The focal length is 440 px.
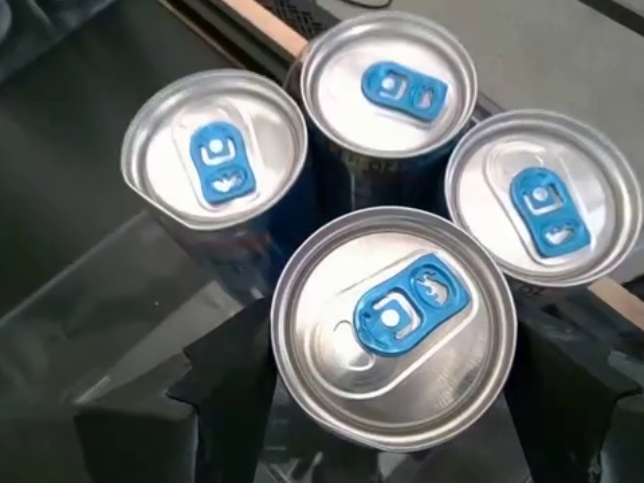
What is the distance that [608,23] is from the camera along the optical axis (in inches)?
53.51

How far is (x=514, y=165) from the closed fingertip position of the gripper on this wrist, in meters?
0.055

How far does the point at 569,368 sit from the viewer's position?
0.070 m

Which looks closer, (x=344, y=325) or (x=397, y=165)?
(x=344, y=325)

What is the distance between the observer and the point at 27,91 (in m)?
0.307

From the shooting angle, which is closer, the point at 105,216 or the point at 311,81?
the point at 311,81

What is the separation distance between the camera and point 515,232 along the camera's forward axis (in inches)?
4.35

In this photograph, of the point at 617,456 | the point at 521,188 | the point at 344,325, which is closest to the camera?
the point at 617,456

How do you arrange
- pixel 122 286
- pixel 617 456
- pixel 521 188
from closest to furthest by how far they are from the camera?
pixel 617 456 → pixel 521 188 → pixel 122 286

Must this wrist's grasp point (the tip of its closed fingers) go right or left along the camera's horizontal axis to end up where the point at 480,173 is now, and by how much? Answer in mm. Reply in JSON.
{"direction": "right", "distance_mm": 29}

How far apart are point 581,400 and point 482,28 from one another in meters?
1.561

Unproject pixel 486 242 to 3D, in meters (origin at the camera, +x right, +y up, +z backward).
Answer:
(0.042, 0.000, -0.110)

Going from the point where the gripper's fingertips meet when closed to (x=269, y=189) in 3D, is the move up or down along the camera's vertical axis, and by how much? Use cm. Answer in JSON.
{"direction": "up", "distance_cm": 3.3}

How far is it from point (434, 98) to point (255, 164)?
0.054m

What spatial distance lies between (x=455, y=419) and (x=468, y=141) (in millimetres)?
73

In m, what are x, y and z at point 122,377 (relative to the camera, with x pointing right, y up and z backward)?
(-0.106, -0.073, -0.235)

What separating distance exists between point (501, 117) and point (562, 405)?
0.079 m

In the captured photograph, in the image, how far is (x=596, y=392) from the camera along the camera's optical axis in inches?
2.50

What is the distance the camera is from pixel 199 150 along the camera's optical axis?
0.118 metres

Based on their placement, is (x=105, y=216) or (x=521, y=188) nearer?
(x=521, y=188)

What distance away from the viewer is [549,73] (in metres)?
1.301

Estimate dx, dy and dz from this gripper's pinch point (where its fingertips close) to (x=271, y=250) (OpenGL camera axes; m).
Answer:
(-0.028, 0.017, -0.020)

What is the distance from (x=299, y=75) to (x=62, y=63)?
10.55 inches

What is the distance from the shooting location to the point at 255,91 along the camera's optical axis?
122mm

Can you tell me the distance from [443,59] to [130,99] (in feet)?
0.798

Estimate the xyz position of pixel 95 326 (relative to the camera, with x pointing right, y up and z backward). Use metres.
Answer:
(-0.127, -0.048, -0.248)

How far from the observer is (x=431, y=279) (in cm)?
8.9
